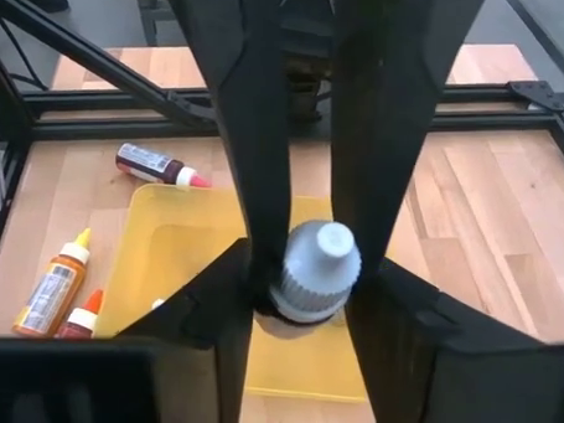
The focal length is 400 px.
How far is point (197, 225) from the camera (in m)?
0.453
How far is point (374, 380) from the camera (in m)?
0.083
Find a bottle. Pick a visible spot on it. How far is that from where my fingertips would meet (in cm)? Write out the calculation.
Where the fingertips would meet: at (295, 266), depth: about 10.9 cm
Bottle: at (36, 324), depth: about 36.3 cm
Forward = object depth - fingertip depth = 36.3 - 10.9 = 25.4 cm
Right of the fingertips: about -21.0 cm
Down from the fingertips: about 9.7 cm
Distance = sqrt(forward^2 + right^2 + down^2) = sqrt(25.4^2 + (-21.0)^2 + 9.7^2) = 34.4 cm
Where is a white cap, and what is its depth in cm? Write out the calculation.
Location: (311, 292)
Opposite edges: (284, 260), (351, 284)
Size in the image = sqrt((351 - 284)^2 + (284 - 260)^2) = 71 px
True size: about 1.4 cm
Distance from the camera = focal length * true size / size in the image = 400 * 1.4 / 71 = 7.9 cm
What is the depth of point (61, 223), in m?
0.460
